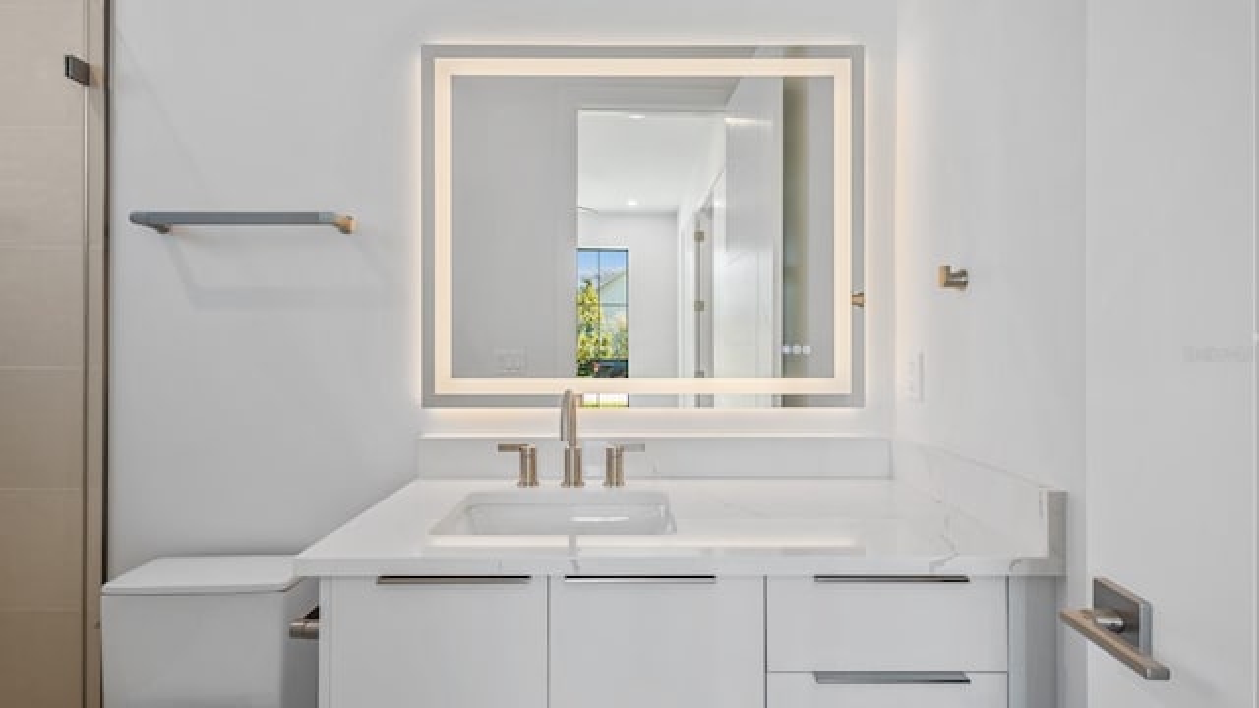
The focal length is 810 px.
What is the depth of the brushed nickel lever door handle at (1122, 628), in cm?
76.0
